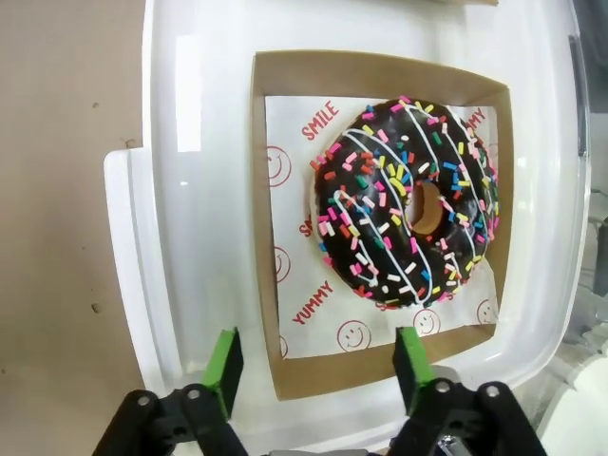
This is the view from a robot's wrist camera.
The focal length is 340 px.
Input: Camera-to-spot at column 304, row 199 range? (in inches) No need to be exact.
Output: 6 inches
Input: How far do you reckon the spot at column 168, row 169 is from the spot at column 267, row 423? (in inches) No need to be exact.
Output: 6 inches
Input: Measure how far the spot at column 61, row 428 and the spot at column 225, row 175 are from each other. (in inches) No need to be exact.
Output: 7 inches
